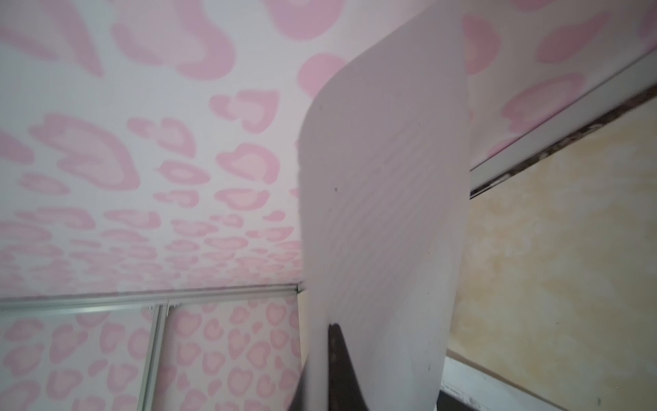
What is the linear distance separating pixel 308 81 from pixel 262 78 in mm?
31

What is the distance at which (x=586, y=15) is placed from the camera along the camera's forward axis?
0.139 m

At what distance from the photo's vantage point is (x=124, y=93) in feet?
0.490

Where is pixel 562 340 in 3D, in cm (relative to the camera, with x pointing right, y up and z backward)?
(18.6, -10.1, -18.3)

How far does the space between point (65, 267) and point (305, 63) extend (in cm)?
59.8

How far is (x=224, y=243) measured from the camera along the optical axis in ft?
1.376

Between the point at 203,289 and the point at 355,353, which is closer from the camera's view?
the point at 355,353

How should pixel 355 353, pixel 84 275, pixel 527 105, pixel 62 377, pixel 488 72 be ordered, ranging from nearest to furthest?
pixel 355 353 < pixel 488 72 < pixel 527 105 < pixel 84 275 < pixel 62 377

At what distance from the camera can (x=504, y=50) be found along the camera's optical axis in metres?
0.152

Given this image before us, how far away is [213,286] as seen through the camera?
27.70 inches

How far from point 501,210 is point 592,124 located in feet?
0.287

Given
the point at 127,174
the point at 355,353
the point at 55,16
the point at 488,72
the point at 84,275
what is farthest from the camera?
the point at 84,275

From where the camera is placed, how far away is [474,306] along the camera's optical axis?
24.6cm

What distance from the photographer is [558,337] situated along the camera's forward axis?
0.186 metres

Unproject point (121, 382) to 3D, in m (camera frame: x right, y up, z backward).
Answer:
(-0.520, -0.415, -0.568)

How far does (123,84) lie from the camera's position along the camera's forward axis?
14.4cm

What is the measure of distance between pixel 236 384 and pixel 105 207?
62.7 centimetres

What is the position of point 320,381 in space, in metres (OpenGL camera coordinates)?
(-0.002, -0.047, -0.065)

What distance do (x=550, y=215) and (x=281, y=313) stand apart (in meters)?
0.773

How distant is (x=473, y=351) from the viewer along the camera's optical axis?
243 mm

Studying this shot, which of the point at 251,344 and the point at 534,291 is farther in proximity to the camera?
the point at 251,344

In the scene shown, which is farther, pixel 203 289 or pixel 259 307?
pixel 259 307

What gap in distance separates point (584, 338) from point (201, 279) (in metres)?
0.692
